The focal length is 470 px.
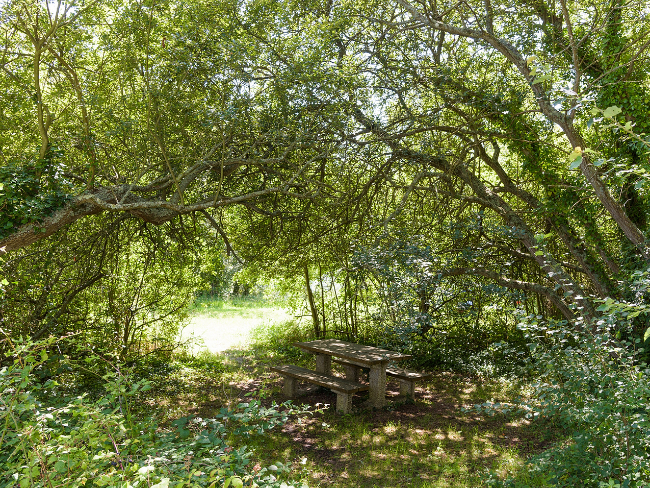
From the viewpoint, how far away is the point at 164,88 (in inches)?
202

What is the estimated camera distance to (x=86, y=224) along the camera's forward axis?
664 cm

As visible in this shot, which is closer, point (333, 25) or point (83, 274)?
point (333, 25)

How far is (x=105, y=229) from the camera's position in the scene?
6284 millimetres

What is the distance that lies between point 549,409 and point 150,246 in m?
6.07

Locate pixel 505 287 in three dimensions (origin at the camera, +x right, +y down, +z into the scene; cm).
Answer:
(278, 66, 725)

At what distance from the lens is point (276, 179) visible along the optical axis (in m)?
7.08

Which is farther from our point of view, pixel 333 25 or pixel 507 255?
pixel 507 255

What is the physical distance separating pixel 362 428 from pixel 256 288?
693 centimetres

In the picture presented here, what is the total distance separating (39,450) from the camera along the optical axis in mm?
2031

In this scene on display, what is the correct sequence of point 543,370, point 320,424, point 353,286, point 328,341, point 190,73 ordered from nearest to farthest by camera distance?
1. point 543,370
2. point 190,73
3. point 320,424
4. point 328,341
5. point 353,286

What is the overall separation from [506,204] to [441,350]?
3.24 meters

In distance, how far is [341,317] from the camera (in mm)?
10533

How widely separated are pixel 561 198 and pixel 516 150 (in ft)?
2.91

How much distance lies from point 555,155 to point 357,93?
3.47m

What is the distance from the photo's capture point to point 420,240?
6101mm

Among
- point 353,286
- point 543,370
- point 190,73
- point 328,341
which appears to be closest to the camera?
point 543,370

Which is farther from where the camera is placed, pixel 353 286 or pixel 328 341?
pixel 353 286

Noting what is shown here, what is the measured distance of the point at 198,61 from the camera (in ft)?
16.6

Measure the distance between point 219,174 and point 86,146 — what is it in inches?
66.3

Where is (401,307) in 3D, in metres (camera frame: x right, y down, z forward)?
(0.97, 0.79, 5.92)

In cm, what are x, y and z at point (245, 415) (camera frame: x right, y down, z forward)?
(-45, 97, 263)

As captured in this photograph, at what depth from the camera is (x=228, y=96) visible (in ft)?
17.6
